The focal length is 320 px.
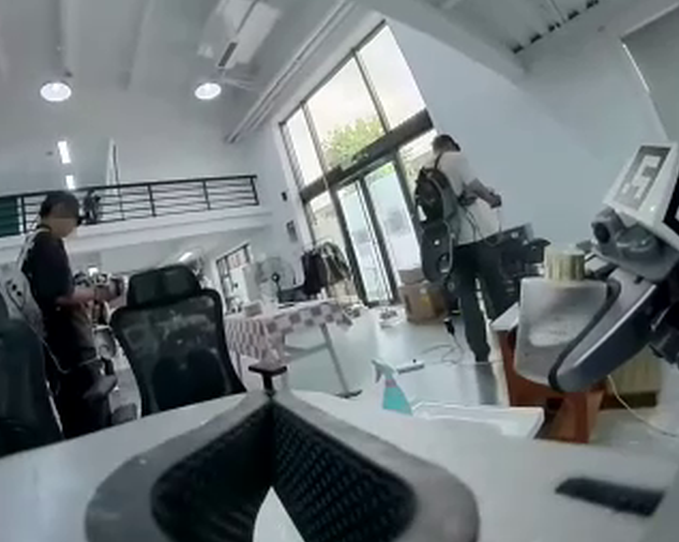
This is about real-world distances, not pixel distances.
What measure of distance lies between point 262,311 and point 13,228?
5917 mm

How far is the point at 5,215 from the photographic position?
13.345 ft

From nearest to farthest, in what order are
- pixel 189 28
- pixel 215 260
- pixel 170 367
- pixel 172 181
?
1. pixel 170 367
2. pixel 189 28
3. pixel 172 181
4. pixel 215 260

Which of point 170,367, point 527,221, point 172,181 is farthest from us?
point 172,181

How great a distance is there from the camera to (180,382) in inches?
51.09

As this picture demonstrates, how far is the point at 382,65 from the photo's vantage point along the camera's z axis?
489.6 centimetres

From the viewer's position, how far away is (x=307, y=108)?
6.369 meters

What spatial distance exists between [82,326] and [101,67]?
6.682 meters

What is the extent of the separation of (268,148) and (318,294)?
11.435ft

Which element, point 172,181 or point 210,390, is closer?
point 210,390

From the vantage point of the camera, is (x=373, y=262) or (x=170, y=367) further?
(x=373, y=262)

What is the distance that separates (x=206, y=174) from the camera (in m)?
6.714

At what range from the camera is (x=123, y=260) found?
5.911 meters

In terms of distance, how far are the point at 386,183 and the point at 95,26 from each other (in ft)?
19.879

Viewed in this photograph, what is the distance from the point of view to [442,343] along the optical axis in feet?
10.800

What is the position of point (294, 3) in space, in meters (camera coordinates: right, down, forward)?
(-0.585, -4.867, 4.733)

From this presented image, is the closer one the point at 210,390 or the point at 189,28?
the point at 210,390

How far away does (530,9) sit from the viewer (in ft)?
7.862

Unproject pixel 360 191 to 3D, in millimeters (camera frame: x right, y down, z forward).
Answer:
(422, -1453, 5937)

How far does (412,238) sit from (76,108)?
24.436 feet

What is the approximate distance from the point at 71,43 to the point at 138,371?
6596 mm

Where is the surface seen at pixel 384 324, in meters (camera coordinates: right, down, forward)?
(0.638, 0.752, 4.643)

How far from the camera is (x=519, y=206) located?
376.8 centimetres
